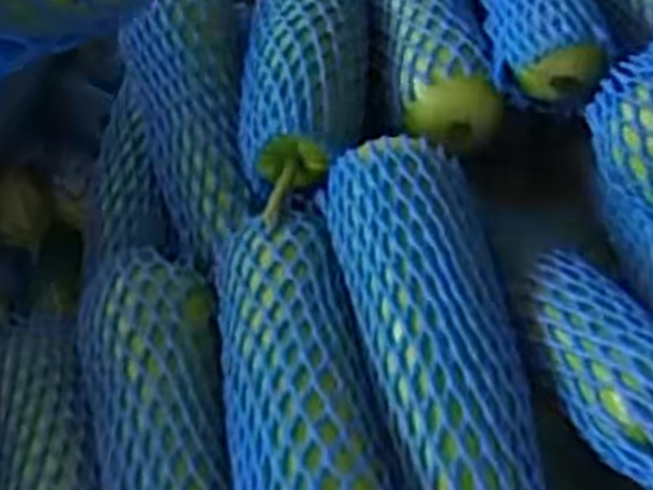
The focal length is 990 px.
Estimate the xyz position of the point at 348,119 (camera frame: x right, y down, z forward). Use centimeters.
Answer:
(1.3, -7.6, 60.0)

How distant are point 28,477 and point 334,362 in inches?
6.96

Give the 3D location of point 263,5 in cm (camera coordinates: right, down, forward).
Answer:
(-4.3, -16.1, 66.0)

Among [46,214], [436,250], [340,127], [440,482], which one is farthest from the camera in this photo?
[46,214]

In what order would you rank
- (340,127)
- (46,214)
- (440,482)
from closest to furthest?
1. (440,482)
2. (340,127)
3. (46,214)

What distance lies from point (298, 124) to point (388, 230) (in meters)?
0.102

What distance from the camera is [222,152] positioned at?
63.2 cm

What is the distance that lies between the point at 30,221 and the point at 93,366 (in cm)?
16.7

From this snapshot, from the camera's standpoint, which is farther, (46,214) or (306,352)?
(46,214)

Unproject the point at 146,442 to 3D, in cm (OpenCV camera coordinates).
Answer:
(-9.0, 9.9, 49.7)

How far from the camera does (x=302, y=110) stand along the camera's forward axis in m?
0.588

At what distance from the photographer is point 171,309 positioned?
556mm

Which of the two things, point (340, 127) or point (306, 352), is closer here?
point (306, 352)

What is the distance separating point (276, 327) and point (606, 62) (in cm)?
25.7

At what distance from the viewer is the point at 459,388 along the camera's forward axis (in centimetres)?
47.1

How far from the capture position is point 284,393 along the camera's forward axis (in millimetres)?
478

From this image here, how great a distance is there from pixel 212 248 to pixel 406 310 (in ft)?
0.529

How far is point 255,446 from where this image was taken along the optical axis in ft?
1.526

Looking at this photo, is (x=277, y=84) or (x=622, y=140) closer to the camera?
(x=622, y=140)

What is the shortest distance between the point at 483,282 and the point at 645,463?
11.9 cm

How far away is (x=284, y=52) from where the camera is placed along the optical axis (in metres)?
0.618

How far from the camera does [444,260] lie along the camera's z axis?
50.8 centimetres

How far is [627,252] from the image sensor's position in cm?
57.5
